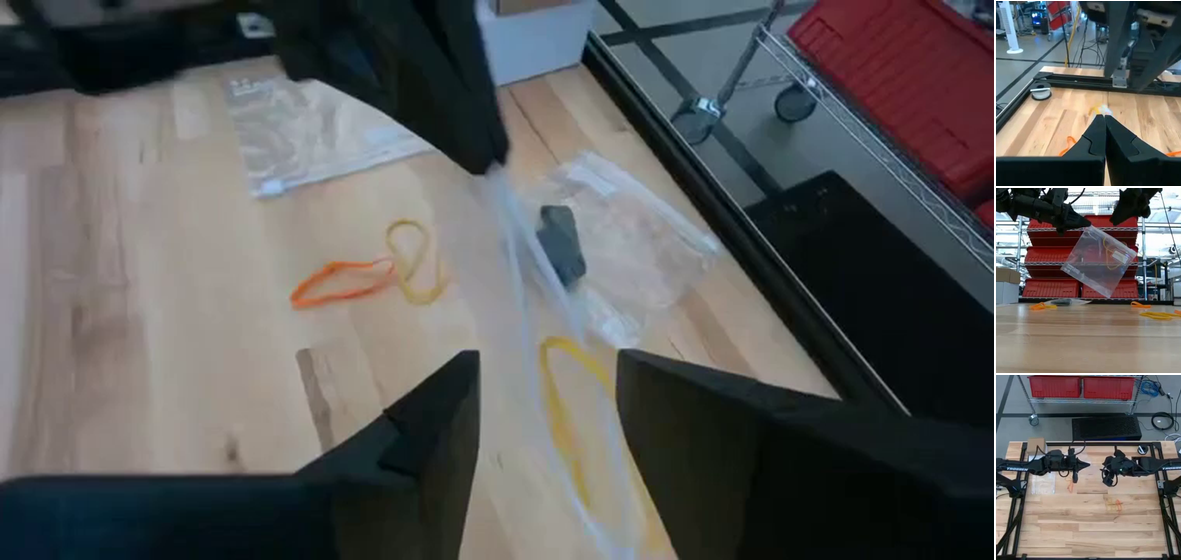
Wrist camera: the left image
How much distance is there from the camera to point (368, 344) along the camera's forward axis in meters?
0.36

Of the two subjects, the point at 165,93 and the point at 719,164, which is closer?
the point at 165,93

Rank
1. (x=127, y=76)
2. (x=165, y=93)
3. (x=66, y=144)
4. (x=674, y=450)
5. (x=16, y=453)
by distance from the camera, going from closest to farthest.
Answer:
(x=674, y=450) < (x=127, y=76) < (x=16, y=453) < (x=66, y=144) < (x=165, y=93)

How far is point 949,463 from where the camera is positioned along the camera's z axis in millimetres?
45

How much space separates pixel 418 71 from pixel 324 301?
0.891 feet

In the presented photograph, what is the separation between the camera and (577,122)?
0.50m

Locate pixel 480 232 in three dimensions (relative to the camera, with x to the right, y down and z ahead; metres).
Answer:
(-0.016, -0.042, 0.420)

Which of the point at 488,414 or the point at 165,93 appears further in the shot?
the point at 165,93

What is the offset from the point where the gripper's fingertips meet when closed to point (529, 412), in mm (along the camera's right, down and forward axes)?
(9, 70, 236)

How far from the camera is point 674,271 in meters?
0.42

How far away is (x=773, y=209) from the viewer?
67.6 centimetres

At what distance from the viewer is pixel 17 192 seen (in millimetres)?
392

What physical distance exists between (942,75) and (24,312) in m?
1.45

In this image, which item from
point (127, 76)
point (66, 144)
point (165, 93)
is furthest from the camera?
point (165, 93)

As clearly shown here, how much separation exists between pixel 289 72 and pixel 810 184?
29.61 inches

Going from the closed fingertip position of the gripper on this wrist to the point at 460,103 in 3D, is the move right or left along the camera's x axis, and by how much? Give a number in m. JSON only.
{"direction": "left", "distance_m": 0.021}

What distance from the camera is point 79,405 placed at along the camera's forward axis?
1.037 ft

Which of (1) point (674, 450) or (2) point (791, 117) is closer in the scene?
(1) point (674, 450)

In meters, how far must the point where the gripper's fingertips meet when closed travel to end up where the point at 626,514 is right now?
0.26

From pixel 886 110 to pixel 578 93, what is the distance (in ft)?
3.11

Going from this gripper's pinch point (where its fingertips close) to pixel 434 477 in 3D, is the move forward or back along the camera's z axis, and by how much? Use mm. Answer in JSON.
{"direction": "back", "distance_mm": 46}

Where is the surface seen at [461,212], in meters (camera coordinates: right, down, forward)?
(-0.032, -0.060, 0.429)

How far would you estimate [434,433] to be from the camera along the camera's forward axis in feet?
0.22

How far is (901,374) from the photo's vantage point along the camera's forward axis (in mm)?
567

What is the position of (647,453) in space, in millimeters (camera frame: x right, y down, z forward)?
(27, 30, 89)

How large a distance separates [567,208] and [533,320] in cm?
11.3

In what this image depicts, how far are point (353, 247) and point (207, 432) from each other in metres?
0.16
